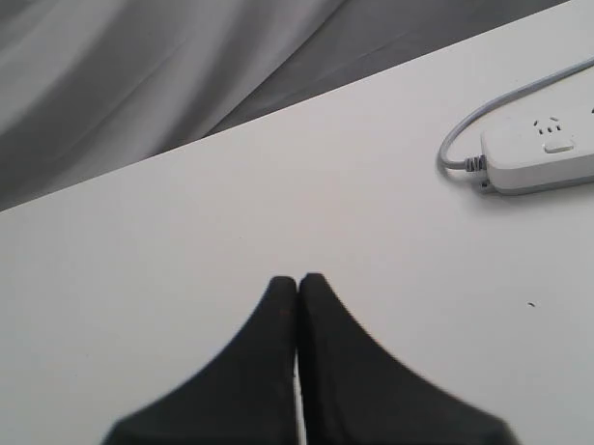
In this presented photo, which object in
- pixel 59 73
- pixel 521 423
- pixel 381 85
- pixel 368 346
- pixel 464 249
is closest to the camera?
pixel 368 346

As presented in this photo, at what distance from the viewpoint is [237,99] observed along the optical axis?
1.12m

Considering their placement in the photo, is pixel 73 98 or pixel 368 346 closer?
pixel 368 346

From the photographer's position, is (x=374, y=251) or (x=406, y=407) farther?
(x=374, y=251)

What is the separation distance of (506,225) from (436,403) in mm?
320

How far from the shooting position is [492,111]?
472 millimetres

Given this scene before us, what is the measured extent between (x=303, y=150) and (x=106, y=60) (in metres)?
0.64

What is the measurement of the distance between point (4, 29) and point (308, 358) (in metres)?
1.10

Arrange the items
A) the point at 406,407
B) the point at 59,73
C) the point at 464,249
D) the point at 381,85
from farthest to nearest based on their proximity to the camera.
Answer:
1. the point at 59,73
2. the point at 381,85
3. the point at 464,249
4. the point at 406,407

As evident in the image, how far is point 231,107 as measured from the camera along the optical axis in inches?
44.28

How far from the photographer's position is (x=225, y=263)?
1.433 feet

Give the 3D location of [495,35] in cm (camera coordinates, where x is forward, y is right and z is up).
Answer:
(58.8, 24.7, 23.3)

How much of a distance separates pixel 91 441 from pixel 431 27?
1.10 m

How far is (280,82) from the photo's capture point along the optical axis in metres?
1.13

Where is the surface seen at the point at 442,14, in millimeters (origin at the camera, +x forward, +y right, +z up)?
(1117, 345, 492)

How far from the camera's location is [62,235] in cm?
59.7

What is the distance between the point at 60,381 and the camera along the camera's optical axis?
398 millimetres

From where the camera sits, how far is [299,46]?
1.08m

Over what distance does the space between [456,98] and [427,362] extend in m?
0.32

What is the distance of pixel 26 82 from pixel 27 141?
130mm

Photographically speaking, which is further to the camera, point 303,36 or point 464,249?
point 303,36

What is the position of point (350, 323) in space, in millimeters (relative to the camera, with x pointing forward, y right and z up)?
(91, 10, -19)

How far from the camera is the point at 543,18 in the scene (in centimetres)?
57.6
